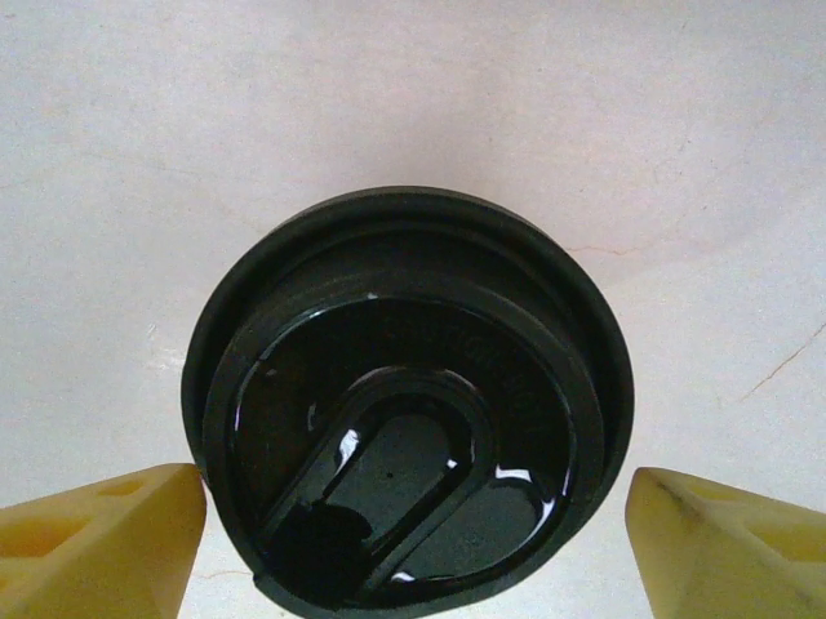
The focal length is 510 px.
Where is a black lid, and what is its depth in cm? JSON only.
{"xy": [408, 396], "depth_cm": 8.5}
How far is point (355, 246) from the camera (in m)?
0.089
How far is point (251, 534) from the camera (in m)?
0.093
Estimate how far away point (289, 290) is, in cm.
8.3
